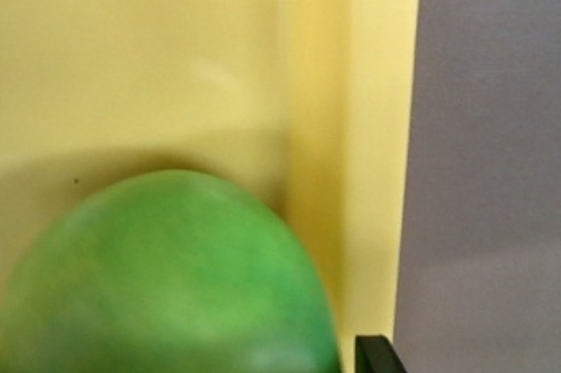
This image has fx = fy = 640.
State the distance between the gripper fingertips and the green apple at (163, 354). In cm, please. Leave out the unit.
4
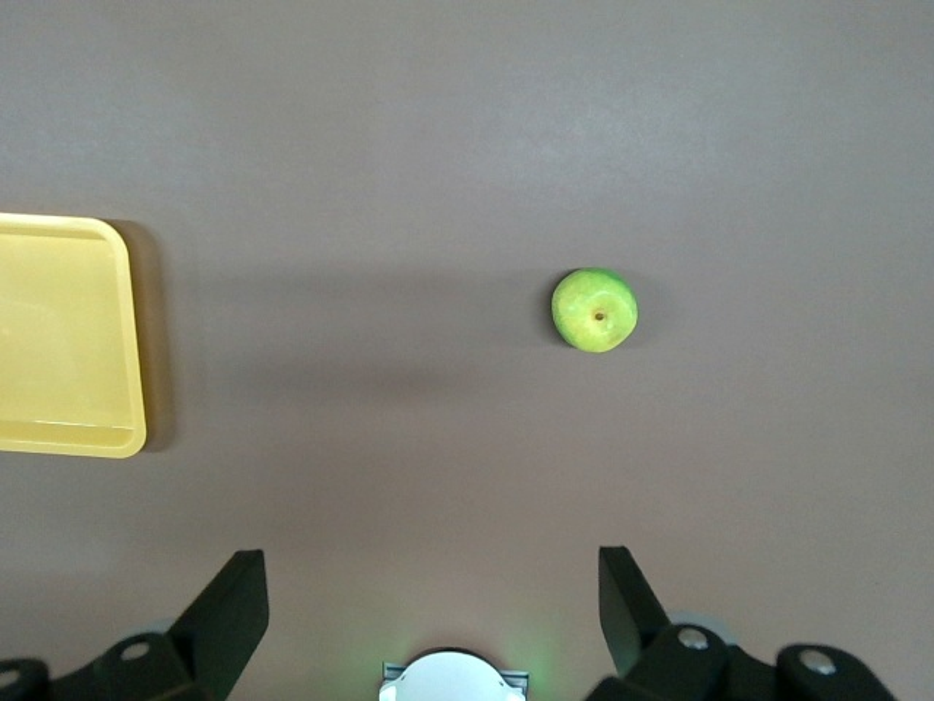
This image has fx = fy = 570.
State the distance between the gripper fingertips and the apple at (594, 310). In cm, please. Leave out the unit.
40
